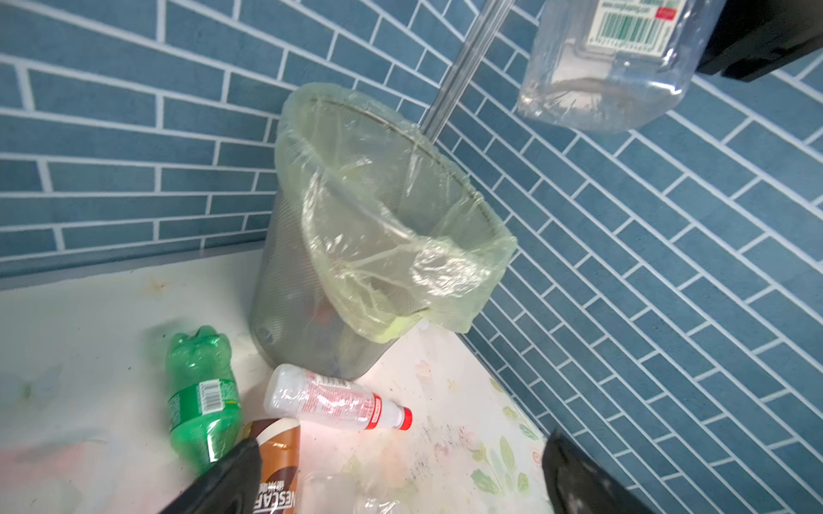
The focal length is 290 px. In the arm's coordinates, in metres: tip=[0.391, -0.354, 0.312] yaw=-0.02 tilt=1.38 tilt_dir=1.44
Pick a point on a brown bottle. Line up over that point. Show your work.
Brown bottle: at (275, 434)
Spot straight below the gripper: below the image
Offset right in the image ≈ -0.008 m
Offset up in the image ≈ 0.098 m
Image right, in the arm's axes = (cos(yaw), sin(yaw)) = (cos(-0.02), sin(-0.02)) = (1.000, -0.020)
Image up, in the arm's axes = (-sin(yaw), cos(yaw)) = (0.020, 1.000)
Move = offset right · image right + offset up · image up = -0.008 · (1.000, -0.020) + 0.098 · (0.020, 1.000) = (-0.006, 0.098) m
New position = tip + move = (0.391, -0.354) + (-0.006, 0.098) = (0.385, -0.256) m
Length of the move = √((-0.006)² + 0.098²) = 0.098 m
Already lined up (within 0.02 m)? 0.098 ≥ 0.02, so no
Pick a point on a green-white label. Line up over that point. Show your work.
Green-white label: at (204, 398)
Spot straight below the gripper: below the image
Offset right in the image ≈ -0.083 m
Offset up in the image ≈ 0.114 m
Image right, in the arm's axes = (cos(yaw), sin(yaw)) = (cos(-0.02), sin(-0.02)) = (1.000, -0.020)
Image up, in the arm's axes = (-sin(yaw), cos(yaw)) = (0.020, 1.000)
Move = offset right · image right + offset up · image up = -0.083 · (1.000, -0.020) + 0.114 · (0.020, 1.000) = (-0.081, 0.116) m
New position = tip + move = (0.391, -0.354) + (-0.081, 0.116) = (0.310, -0.238) m
Length of the move = √((-0.081)² + 0.116²) = 0.141 m
Already lined up (within 0.02 m)? 0.141 ≥ 0.02, so no
